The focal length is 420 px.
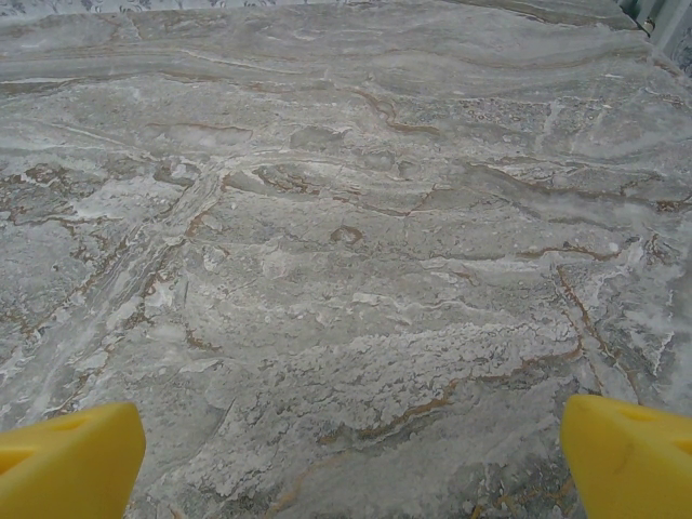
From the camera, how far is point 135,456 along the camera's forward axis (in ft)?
0.304

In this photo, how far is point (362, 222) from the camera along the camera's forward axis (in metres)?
0.208

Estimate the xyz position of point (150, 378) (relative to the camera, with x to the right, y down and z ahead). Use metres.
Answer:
(-0.076, 0.046, 0.161)

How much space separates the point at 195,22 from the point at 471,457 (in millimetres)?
374

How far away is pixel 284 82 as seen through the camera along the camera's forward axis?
11.30 inches

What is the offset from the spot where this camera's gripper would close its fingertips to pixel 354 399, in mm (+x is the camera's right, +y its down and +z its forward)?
(1, 16, 62)

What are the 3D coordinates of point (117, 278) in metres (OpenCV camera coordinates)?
(-0.104, 0.008, 0.190)

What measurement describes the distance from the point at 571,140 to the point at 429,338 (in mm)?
159

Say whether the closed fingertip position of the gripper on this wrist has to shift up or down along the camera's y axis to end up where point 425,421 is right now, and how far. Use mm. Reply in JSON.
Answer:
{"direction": "down", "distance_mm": 22}

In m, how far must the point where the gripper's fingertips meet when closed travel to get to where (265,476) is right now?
0.066

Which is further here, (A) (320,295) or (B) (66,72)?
(B) (66,72)

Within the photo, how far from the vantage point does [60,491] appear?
0.070 meters

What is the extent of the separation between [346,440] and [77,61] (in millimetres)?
335

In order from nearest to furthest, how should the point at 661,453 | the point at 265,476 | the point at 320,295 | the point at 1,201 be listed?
the point at 661,453 < the point at 265,476 < the point at 320,295 < the point at 1,201

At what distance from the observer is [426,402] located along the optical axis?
6.04 inches

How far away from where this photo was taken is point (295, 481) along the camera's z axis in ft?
0.455

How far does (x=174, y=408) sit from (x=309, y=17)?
32.1cm

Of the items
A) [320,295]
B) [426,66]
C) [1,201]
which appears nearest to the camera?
[320,295]

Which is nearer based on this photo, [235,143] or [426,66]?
[235,143]

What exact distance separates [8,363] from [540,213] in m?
0.243

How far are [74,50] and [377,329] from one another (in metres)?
0.329

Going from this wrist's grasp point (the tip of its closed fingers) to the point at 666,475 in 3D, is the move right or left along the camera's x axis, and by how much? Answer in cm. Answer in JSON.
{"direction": "right", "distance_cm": 4.9}

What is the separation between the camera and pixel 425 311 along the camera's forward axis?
176mm

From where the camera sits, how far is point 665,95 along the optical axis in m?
0.268

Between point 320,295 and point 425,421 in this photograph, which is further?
point 320,295

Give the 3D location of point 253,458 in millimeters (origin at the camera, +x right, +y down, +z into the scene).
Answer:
(-32, 68, 143)

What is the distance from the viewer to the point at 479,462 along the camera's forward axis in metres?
0.141
